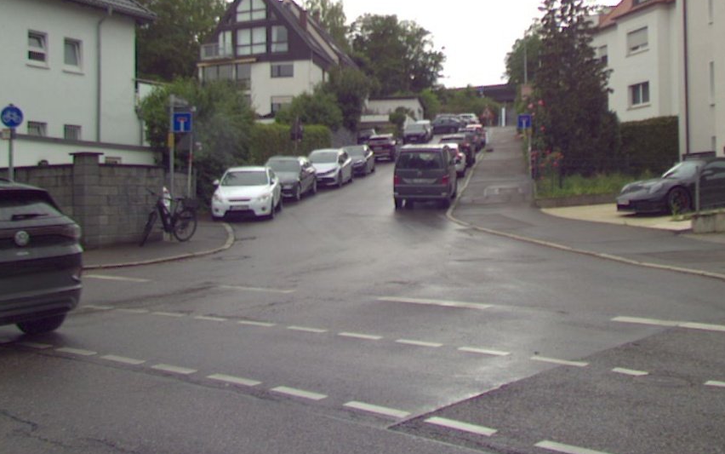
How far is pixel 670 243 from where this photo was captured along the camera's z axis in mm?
16415

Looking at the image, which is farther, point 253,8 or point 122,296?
point 253,8

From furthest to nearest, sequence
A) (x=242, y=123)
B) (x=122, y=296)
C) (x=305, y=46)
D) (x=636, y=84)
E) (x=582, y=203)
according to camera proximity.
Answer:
(x=305, y=46) > (x=636, y=84) > (x=242, y=123) > (x=582, y=203) > (x=122, y=296)

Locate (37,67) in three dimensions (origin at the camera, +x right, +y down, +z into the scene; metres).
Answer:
(-10.54, -5.03, 27.46)

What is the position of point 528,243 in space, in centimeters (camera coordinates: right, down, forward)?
(348, 32, 1790)

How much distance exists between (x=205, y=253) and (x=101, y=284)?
33.6 ft

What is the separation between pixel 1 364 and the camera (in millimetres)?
26714

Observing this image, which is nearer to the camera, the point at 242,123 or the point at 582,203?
the point at 582,203

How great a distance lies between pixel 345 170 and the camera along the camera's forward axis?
37.0 m

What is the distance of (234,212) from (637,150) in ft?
58.0

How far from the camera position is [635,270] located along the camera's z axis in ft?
42.1

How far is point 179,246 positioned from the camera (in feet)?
60.5

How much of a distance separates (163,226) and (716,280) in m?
11.8

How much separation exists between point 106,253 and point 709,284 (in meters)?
7.46

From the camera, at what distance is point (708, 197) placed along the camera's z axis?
700 inches

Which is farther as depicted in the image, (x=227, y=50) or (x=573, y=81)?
(x=227, y=50)

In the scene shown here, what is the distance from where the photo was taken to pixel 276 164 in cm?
3194

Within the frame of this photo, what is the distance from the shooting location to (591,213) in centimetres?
2445

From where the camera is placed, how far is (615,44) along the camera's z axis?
4808cm

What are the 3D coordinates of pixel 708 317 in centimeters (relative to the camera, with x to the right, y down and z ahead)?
(340, 86, 836)

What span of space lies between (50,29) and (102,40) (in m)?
2.28

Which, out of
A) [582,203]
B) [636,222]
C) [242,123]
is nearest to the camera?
[636,222]

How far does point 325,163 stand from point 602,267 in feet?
84.1
